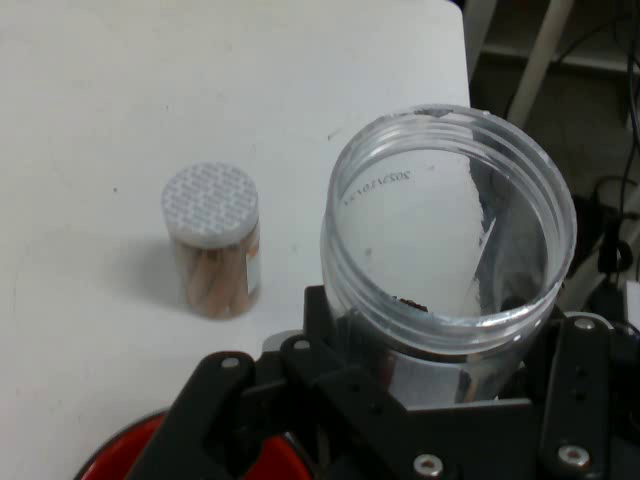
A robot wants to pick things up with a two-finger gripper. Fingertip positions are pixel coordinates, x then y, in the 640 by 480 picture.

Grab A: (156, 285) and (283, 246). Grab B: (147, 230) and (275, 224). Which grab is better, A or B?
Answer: B

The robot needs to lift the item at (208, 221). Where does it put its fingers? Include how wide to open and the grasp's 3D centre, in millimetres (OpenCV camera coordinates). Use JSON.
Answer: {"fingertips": [[150, 231], [272, 218]], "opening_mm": 85, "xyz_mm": [-76, -10, 427]}

